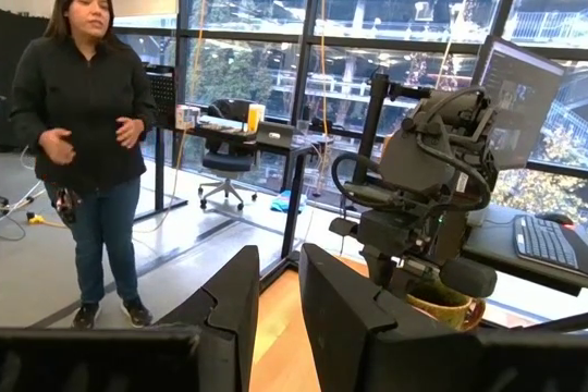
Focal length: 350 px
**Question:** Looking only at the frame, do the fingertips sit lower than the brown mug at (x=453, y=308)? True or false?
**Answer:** False.

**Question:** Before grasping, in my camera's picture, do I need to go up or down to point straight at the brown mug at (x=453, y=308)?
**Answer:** Seen from the hand camera, aiming at the brown mug at (x=453, y=308) calls for a shift down.

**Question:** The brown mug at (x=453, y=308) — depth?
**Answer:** The camera depth at the brown mug at (x=453, y=308) is 16.5 in.

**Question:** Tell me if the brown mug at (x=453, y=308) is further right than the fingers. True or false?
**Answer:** true

